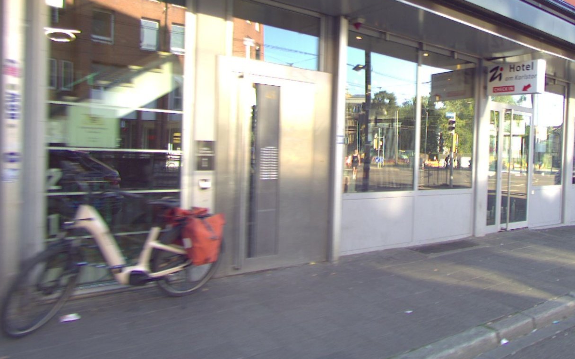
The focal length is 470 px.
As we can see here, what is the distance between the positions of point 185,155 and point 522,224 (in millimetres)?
6764

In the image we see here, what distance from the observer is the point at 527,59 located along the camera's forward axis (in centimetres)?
694

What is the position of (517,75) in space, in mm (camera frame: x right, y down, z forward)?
(3675, -1609, 7107)

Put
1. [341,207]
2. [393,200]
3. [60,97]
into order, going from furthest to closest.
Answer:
[393,200], [341,207], [60,97]

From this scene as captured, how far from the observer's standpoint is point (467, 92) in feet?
25.6

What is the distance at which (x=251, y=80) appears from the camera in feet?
16.8

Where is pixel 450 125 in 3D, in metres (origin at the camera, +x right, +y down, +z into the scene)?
(2.84, -0.91, 7.86)

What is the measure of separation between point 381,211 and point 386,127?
2.89 meters

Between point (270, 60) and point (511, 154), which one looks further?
point (511, 154)

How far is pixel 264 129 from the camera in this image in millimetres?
5285

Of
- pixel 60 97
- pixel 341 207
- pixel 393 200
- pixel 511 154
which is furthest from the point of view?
pixel 511 154

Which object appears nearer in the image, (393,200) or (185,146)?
(185,146)

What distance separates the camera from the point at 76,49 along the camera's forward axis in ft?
31.4

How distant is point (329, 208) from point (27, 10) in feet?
11.8

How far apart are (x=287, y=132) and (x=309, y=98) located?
49 centimetres

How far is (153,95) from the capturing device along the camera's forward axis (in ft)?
16.4

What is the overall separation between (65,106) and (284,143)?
2.22m

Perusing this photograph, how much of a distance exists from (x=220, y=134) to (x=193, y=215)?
1100mm

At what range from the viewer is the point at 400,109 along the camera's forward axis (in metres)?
19.4

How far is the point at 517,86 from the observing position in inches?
279

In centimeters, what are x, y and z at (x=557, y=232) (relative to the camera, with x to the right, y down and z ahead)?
(500, 96, 824)

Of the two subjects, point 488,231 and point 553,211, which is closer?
point 488,231

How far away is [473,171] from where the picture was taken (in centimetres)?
770
